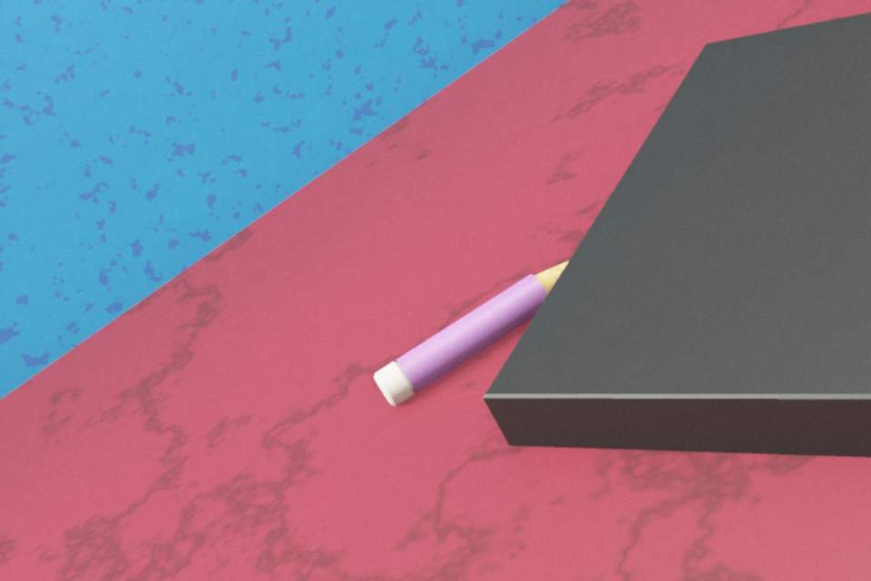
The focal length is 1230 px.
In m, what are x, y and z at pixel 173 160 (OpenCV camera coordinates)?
(-0.147, -0.073, 0.694)

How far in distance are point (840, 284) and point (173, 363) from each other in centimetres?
27.5

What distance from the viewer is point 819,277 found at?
1.043ft

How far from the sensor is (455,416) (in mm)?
376

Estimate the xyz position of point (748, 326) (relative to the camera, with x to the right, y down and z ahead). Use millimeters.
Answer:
(80, 9, 315)

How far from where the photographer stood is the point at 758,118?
0.40m

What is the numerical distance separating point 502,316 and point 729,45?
0.470ft

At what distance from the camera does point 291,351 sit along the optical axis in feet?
1.49

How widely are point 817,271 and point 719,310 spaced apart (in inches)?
1.06

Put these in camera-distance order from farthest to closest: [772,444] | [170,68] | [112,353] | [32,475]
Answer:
[170,68] → [112,353] → [32,475] → [772,444]

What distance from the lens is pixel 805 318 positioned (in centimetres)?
30.7

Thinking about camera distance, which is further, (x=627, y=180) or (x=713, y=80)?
(x=713, y=80)

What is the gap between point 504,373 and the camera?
0.35 m

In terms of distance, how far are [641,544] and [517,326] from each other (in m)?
0.11

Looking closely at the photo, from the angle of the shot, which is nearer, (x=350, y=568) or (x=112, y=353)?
(x=350, y=568)

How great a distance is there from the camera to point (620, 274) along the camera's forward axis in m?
0.36

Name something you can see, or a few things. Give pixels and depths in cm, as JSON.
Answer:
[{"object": "marker", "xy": [465, 337], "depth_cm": 39.1}]

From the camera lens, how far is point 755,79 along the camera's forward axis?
422mm
